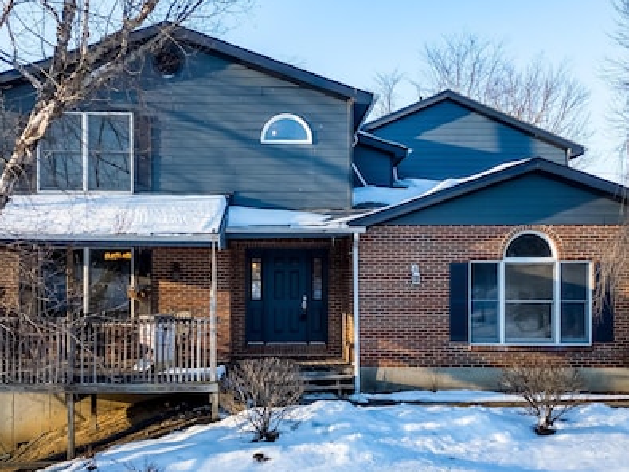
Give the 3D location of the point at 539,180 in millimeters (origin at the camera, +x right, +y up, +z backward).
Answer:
(3792, 926, -9843)

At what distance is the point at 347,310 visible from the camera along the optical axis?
1096 cm

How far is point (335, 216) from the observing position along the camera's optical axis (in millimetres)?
10655

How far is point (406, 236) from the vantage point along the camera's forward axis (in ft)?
32.5

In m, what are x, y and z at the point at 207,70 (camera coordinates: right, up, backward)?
(-2.07, 3.19, -11.13)

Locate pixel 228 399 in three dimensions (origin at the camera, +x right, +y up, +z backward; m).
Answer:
(-1.35, -2.56, -8.92)

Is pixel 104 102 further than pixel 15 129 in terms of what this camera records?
Yes

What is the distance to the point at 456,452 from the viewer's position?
7.39 m

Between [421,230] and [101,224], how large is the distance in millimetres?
5356

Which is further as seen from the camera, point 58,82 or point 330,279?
point 330,279

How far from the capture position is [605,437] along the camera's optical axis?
7782mm

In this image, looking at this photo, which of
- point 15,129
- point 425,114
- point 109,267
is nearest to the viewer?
point 15,129

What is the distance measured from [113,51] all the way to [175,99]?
2129 millimetres

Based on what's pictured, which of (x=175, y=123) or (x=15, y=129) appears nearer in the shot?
(x=15, y=129)

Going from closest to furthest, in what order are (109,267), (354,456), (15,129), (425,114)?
1. (354,456)
2. (15,129)
3. (109,267)
4. (425,114)

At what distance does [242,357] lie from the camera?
35.0 ft

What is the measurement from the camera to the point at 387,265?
9889 millimetres

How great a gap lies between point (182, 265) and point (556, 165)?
674 centimetres

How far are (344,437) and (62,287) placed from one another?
6.19m

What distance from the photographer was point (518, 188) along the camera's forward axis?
9839mm

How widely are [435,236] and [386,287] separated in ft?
3.98

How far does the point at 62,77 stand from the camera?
7380mm

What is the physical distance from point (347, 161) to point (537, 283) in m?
4.10
